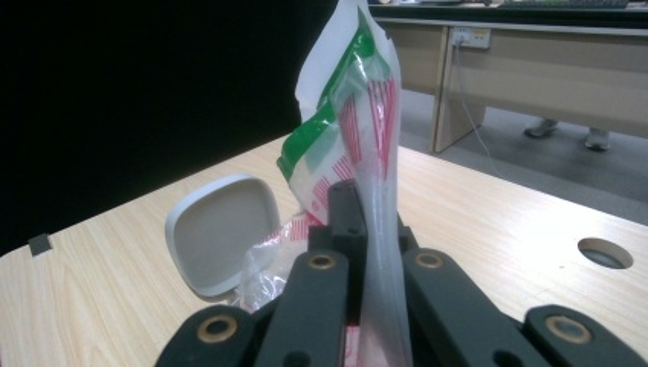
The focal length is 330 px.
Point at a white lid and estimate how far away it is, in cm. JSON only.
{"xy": [223, 217], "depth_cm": 21.1}
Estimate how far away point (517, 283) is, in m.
0.345
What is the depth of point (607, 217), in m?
0.425
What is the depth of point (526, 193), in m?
0.478
